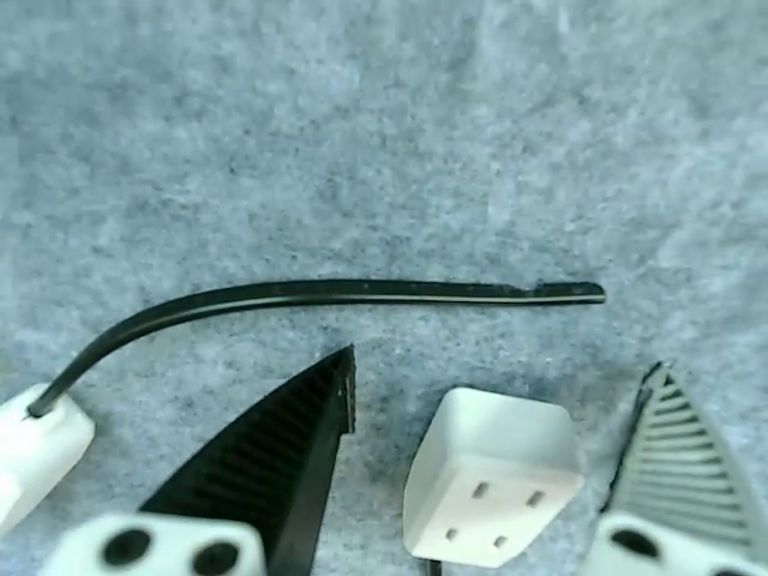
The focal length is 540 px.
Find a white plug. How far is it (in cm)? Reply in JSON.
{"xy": [495, 471], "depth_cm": 11.0}
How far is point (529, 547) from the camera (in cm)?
16.3
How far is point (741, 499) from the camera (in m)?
0.083
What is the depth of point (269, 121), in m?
0.095
